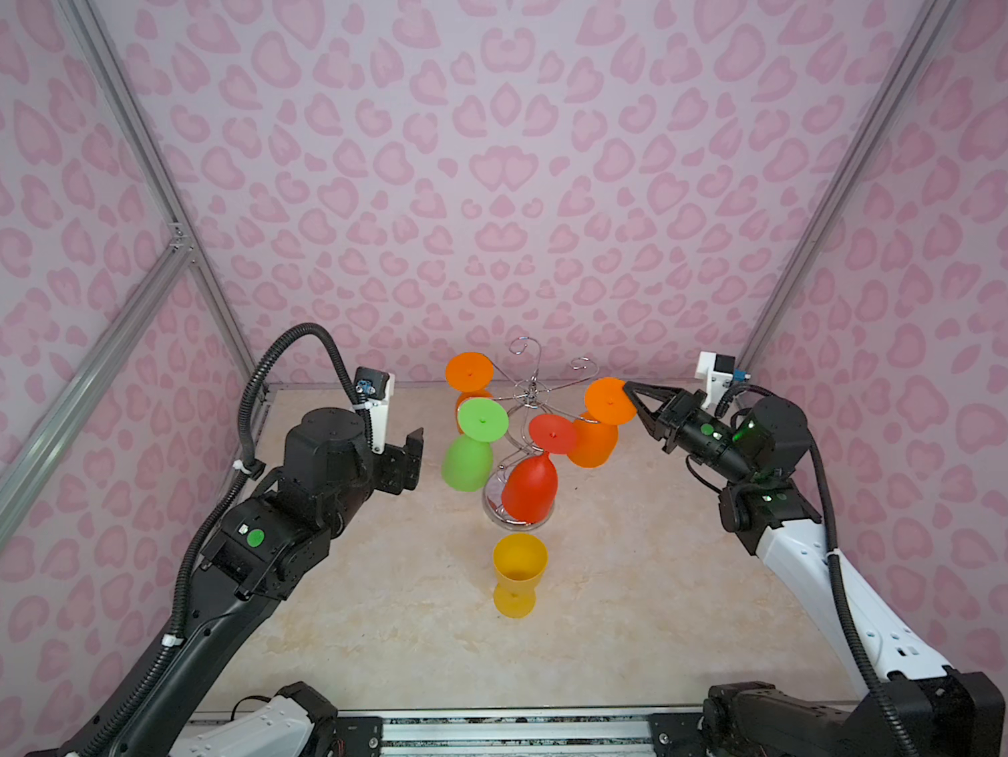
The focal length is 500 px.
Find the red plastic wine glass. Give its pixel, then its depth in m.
(528, 491), 0.771 m
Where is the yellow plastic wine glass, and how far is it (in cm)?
(520, 565), 85.0 cm
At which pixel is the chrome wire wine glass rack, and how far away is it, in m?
(530, 400), 0.774 m
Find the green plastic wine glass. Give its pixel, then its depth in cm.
(466, 458), 79.4 cm
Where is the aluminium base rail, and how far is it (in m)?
(364, 754), 0.738 m
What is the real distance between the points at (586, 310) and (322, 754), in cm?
94.1
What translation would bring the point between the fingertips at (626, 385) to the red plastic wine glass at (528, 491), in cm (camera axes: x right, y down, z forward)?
-13.5, 15.9, 5.3
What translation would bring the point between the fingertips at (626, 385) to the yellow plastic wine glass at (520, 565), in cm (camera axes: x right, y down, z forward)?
-14.1, 29.5, 13.2
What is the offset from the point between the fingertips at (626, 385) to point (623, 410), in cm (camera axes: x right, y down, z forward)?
-0.9, 3.7, -1.5
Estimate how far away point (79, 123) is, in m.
0.714
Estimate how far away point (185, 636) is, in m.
0.398
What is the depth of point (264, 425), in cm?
117.7
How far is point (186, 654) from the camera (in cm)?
39.5
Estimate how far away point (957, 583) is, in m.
0.718
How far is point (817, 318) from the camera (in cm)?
98.9
